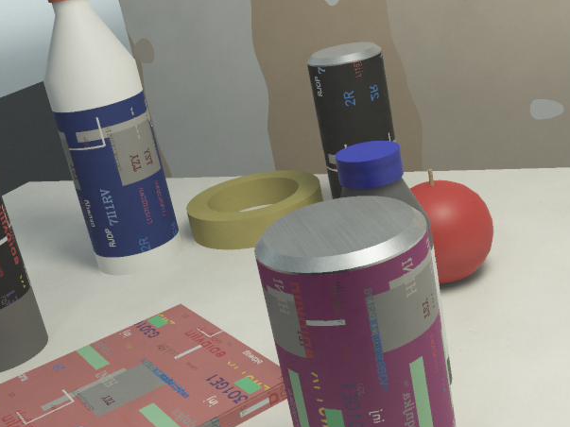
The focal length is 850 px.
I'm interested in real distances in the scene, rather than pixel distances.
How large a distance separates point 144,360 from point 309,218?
199 millimetres

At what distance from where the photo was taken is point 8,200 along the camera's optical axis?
0.902 metres

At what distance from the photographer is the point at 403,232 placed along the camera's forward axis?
11.86 inches

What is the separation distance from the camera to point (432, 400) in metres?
0.320

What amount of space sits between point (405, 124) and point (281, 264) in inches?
28.43

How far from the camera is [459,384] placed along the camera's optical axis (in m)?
0.421

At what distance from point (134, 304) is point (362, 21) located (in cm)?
51.5

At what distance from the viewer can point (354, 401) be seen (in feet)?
1.015

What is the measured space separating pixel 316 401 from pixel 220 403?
12.4 cm

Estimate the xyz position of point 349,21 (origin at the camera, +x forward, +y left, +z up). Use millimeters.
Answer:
(980, -74, 222)

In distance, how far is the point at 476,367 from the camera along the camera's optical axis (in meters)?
0.432

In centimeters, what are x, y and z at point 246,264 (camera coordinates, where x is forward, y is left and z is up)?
(61.6, 2.8, -3.7)

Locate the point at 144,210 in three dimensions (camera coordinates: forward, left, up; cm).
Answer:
(63.0, 10.4, 0.2)

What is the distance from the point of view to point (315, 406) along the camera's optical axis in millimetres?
318

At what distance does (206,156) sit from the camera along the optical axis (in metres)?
1.150

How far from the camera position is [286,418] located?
42.3cm

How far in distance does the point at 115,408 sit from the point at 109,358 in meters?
0.059
